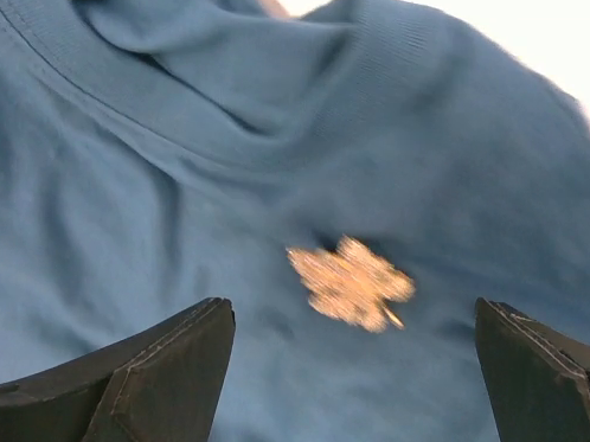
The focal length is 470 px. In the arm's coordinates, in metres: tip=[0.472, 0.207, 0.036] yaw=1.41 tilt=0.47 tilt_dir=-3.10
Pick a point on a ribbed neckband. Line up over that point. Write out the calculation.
Ribbed neckband: pixel (389, 36)
Going straight down, the gripper lands at: (350, 260)
Offset right in the image ≈ 0.010 m
Offset up in the image ≈ 0.074 m
Image right, in the arm's axes = (cos(yaw), sin(yaw)) = (cos(1.41), sin(1.41)) = (0.160, 0.987)
Image up, in the arm's axes = (-sin(yaw), cos(yaw)) = (-0.987, 0.160)
Move = offset right * image right + offset up * image up = 0.010 * (0.160, 0.987) + 0.074 * (-0.987, 0.160) = (-0.071, 0.022) m
New position = tip + move = (0.472, 0.207) + (-0.071, 0.022) = (0.401, 0.229) m
Distance to move = sqrt((-0.071)^2 + 0.022^2) = 0.074 m
Lined up before moving (within 0.02 m)? 0.074 >= 0.02, so no
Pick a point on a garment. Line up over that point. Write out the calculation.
Garment: pixel (173, 134)
Going straight down, the gripper lands at: (350, 260)
Offset right in the image ≈ -0.057 m
Offset up in the image ≈ 0.043 m
Image right, in the arm's axes = (cos(yaw), sin(yaw)) = (cos(1.41), sin(1.41)) = (0.160, 0.987)
Image up, in the arm's axes = (-sin(yaw), cos(yaw)) = (-0.987, 0.160)
Move = offset right * image right + offset up * image up = -0.057 * (0.160, 0.987) + 0.043 * (-0.987, 0.160) = (-0.052, -0.049) m
New position = tip + move = (0.472, 0.207) + (-0.052, -0.049) = (0.420, 0.158) m
Distance to move = sqrt((-0.052)^2 + (-0.049)^2) = 0.071 m
Lined up before moving (within 0.02 m)? 0.071 >= 0.02, so no
